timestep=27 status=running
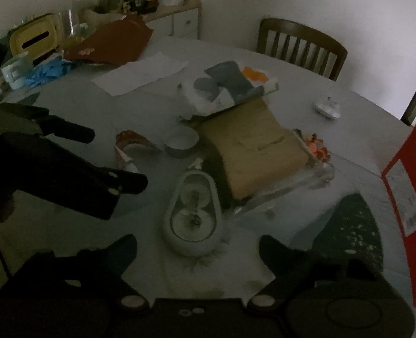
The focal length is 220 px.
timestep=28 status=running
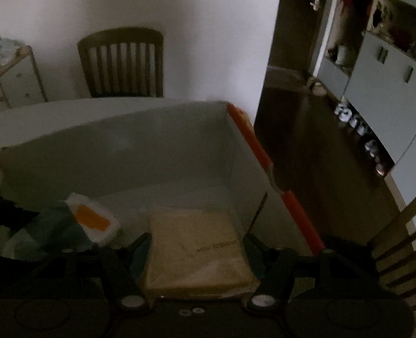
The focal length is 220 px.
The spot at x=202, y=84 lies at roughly 1.111 m from the camera.
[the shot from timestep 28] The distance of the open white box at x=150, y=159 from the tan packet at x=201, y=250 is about 0.144 m.
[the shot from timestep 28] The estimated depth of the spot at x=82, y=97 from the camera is 1.092 m.
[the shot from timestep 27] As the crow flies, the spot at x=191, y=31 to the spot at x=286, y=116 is 0.945 m.
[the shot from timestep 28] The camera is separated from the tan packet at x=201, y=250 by 0.129 m.
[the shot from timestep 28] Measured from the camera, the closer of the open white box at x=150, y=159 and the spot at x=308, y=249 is the spot at x=308, y=249.
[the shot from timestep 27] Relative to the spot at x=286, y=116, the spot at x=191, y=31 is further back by 0.670 m.
